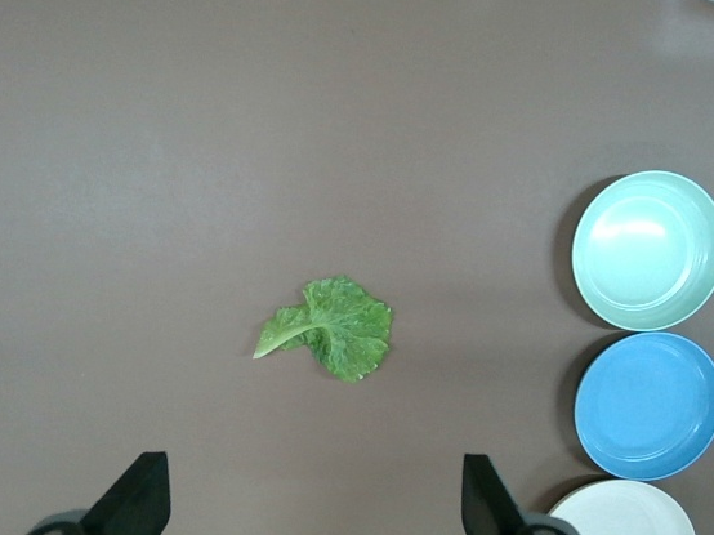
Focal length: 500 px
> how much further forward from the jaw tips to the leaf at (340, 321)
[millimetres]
Looks like 447 mm.
